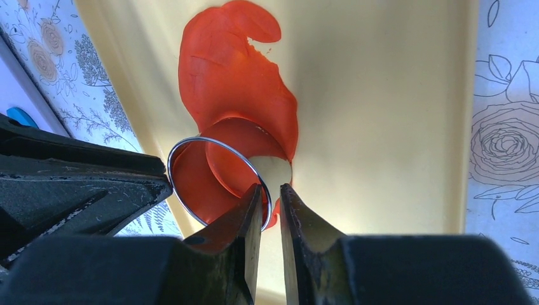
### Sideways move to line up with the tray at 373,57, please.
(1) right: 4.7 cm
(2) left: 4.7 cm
(1) right: 4.7 cm

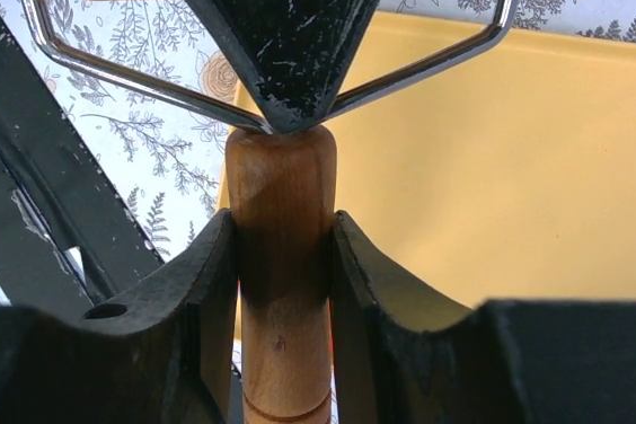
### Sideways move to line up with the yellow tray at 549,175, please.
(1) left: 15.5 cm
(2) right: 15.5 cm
(2) right: 15.5 cm

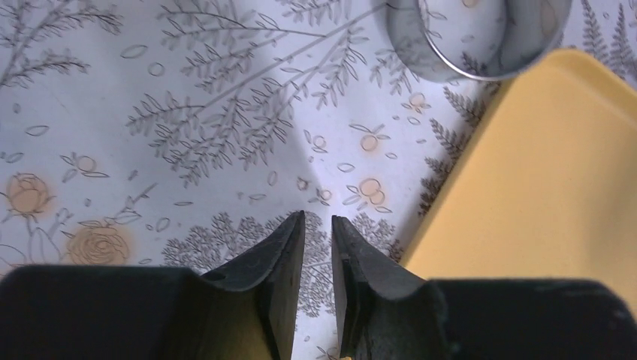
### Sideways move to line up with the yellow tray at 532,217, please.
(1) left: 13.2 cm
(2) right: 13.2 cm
(2) right: 13.2 cm

